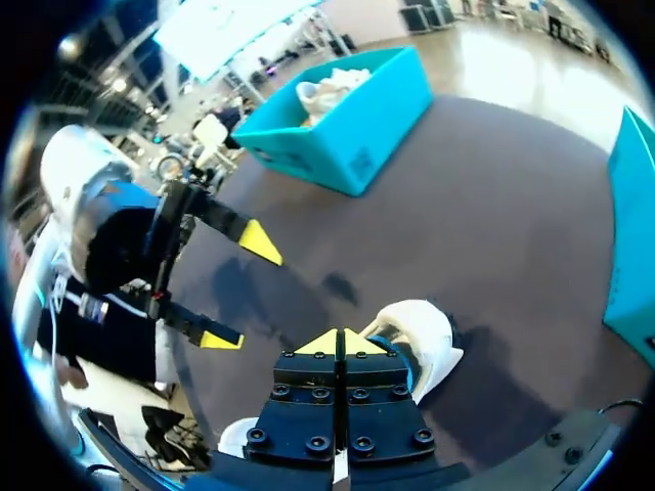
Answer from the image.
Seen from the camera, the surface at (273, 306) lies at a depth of 0.331 m.
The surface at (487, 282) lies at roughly 0.198 m from the camera.
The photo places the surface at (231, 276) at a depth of 0.423 m.
